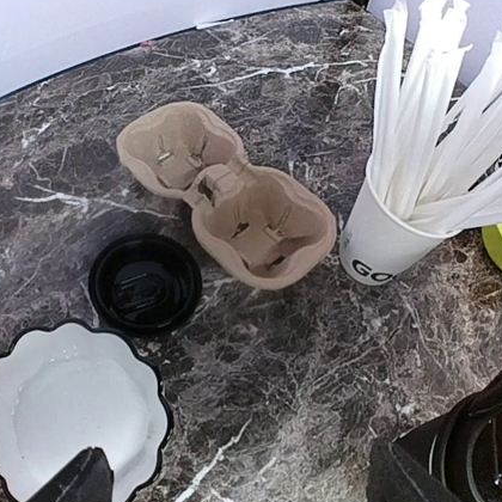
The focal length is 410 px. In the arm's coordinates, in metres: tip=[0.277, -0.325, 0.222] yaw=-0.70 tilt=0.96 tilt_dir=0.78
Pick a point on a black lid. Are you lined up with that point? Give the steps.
Black lid: at (146, 283)
Going straight down, the gripper lands at: (204, 470)
Gap right in the picture ≈ -0.050 m
Gap up in the picture ≈ 0.146 m
Picture right, in the arm's axes = (cos(yaw), sin(yaw)) = (cos(-0.70), sin(-0.70)) = (0.765, -0.644)
Picture up, in the arm's axes = (-sin(yaw), cos(yaw)) = (0.644, 0.765)
Move = gap right × picture right + gap up × picture up = -0.050 × (0.765, -0.644) + 0.146 × (0.644, 0.765) = (0.056, 0.144) m
New position = tip + move = (0.277, -0.325) + (0.056, 0.144) = (0.333, -0.181) m
Distance to move = √(0.056² + 0.144²) = 0.155 m
Lined up (within 0.02 m)? 0.155 ≥ 0.02, so no
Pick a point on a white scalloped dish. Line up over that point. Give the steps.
White scalloped dish: at (74, 389)
Going straight down, the gripper lands at: (204, 470)
Gap right in the picture ≈ -0.099 m
Gap up in the picture ≈ 0.055 m
Picture right, in the arm's axes = (cos(yaw), sin(yaw)) = (cos(-0.70), sin(-0.70)) = (0.765, -0.644)
Picture up, in the arm's axes = (-sin(yaw), cos(yaw)) = (0.644, 0.765)
Move = gap right × picture right + gap up × picture up = -0.099 × (0.765, -0.644) + 0.055 × (0.644, 0.765) = (-0.040, 0.106) m
New position = tip + move = (0.277, -0.325) + (-0.040, 0.106) = (0.237, -0.219) m
Distance to move = √((-0.040)² + 0.106²) = 0.113 m
Lined up before the move (within 0.02 m)? 0.113 ≥ 0.02, so no
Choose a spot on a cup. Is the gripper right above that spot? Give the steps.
Cup: at (379, 245)
Going straight down, the gripper lands at: (204, 470)
Gap right in the picture ≈ 0.125 m
Gap up in the picture ≈ 0.153 m
Picture right, in the arm's axes = (cos(yaw), sin(yaw)) = (cos(-0.70), sin(-0.70)) = (0.765, -0.644)
Picture up, in the arm's axes = (-sin(yaw), cos(yaw)) = (0.644, 0.765)
Move = gap right × picture right + gap up × picture up = 0.125 × (0.765, -0.644) + 0.153 × (0.644, 0.765) = (0.194, 0.037) m
New position = tip + move = (0.277, -0.325) + (0.194, 0.037) = (0.471, -0.288) m
Distance to move = √(0.194² + 0.037²) = 0.197 m
Lined up (within 0.02 m)? 0.197 ≥ 0.02, so no
